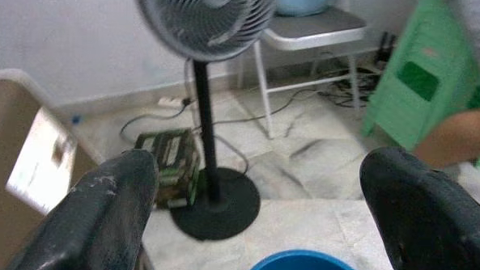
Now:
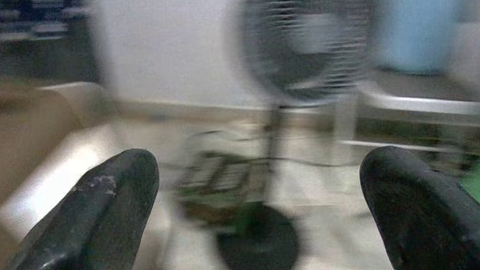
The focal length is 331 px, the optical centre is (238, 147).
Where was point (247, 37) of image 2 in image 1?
[154, 3]
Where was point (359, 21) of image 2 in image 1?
out of view
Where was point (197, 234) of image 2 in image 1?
[156, 214]
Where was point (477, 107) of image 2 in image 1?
[365, 31]
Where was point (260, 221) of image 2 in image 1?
[210, 183]
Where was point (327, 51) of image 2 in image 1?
[232, 2]
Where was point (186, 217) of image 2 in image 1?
hidden
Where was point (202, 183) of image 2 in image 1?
hidden
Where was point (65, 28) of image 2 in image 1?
out of view
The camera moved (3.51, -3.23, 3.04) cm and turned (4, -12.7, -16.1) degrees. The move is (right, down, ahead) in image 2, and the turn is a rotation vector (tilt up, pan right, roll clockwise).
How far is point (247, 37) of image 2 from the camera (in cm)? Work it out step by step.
In image 1: (154, 3)
Lens distortion: small
With the camera's turn undone = (154, 3) rotated by (-4, 12.7, 16.1) degrees = (267, 25)
Disparity in x = 267 - 247 = 20 px
Pixels from centre = 267 - 238 = 29 px
Depth = (focal length × move right - pixels from centre × move ahead) / disparity = (331 × 3.51 - 29 × 3.04) / 20 = (1161.81 - 88.16) / 20 = 1073.65 / 20 = 53.7 cm
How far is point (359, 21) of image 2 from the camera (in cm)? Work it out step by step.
In image 1: out of view, so can't triangulate
Depth ≈ 54.8 cm
